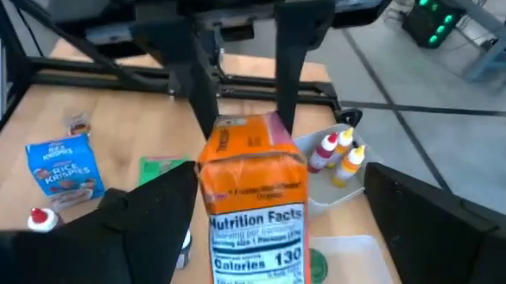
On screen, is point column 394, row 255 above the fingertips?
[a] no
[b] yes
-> [a] no
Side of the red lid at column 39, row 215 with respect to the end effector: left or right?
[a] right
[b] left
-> [b] left
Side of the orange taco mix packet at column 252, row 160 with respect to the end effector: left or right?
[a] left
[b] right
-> [a] left
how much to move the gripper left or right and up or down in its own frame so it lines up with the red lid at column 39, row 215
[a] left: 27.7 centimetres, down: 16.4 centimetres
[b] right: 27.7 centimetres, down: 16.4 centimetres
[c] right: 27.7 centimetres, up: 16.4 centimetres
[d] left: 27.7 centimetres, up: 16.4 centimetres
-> [a] left: 27.7 centimetres, down: 16.4 centimetres
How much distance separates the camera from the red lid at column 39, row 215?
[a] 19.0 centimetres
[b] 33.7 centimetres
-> [b] 33.7 centimetres
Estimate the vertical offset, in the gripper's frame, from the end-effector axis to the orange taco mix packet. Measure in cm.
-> up: 1.0 centimetres
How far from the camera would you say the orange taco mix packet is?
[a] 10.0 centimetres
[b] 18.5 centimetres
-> [a] 10.0 centimetres
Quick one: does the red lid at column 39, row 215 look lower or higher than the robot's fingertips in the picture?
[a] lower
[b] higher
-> [a] lower
